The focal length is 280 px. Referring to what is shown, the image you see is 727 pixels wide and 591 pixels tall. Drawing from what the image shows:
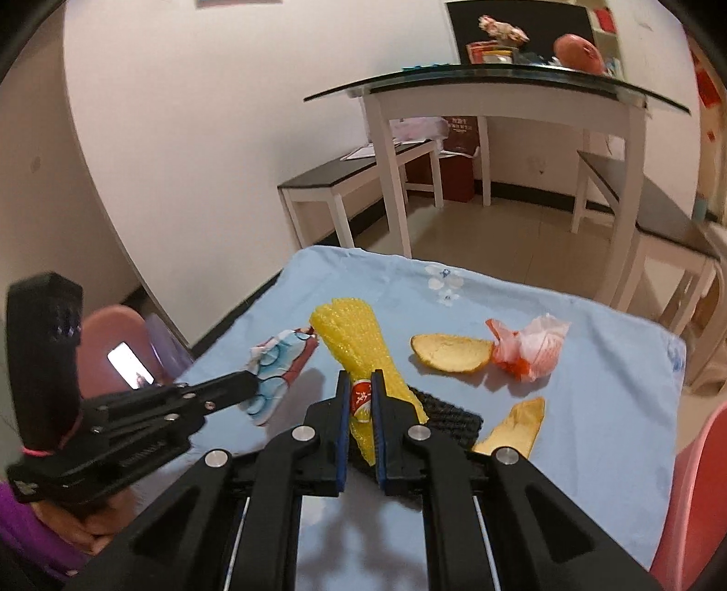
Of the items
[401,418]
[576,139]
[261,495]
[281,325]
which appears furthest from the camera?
[576,139]

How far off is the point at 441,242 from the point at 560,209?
87.9 cm

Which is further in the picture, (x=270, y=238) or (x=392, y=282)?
(x=270, y=238)

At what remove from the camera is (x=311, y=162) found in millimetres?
1184

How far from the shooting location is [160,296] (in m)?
0.809

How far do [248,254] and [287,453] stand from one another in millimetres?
1110

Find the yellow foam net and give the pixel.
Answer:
[359,341]

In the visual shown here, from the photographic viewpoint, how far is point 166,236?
30.54 inches

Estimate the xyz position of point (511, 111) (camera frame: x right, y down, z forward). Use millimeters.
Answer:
(292, -368, 418)

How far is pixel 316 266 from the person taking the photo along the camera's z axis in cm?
39.9

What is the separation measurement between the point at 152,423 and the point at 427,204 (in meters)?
1.813

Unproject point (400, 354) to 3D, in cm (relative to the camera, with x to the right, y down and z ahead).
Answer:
(3.5, 5.6, 26.4)

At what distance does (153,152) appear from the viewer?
639mm

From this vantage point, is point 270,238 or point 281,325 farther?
point 270,238

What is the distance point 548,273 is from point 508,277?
0.630 ft

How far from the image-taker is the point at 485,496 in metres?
0.060

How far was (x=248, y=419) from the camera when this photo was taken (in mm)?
236

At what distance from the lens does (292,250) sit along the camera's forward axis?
1238mm
